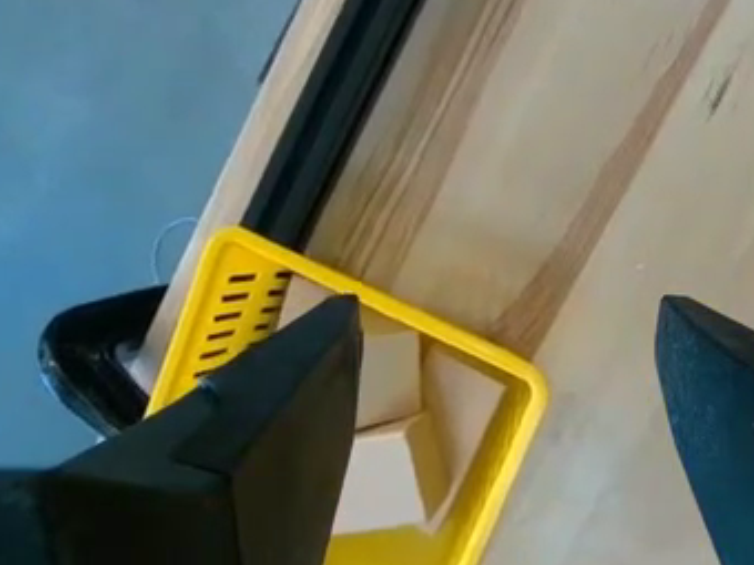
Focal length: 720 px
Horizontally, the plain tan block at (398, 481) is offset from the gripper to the left.
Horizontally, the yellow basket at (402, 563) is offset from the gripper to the left.
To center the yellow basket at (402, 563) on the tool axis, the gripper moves 3.0 cm left and 15.9 cm down.
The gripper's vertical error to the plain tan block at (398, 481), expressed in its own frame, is 10.1 cm down.
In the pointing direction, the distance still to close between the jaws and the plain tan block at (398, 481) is 8.5 cm.
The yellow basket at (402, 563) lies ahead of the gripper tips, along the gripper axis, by 10.8 cm.
